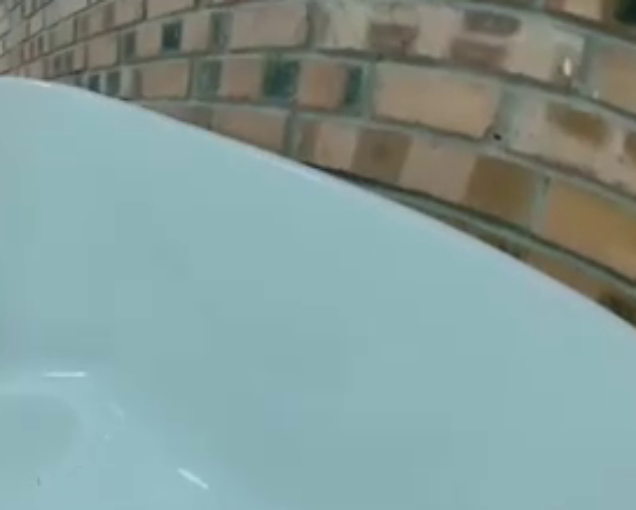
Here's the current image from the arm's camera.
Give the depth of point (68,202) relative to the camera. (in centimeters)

49.4 centimeters

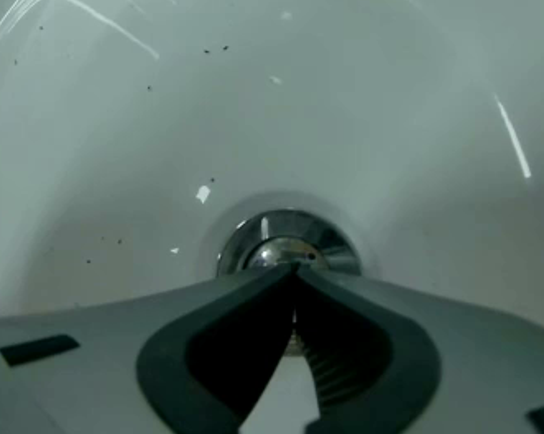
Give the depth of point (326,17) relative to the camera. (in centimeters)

10.3 centimeters

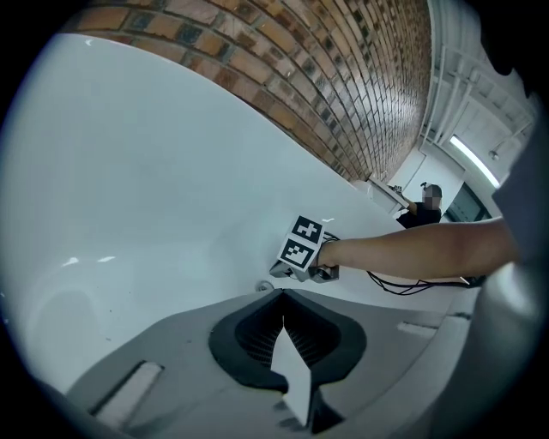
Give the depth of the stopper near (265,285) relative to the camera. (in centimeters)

40.6 centimeters

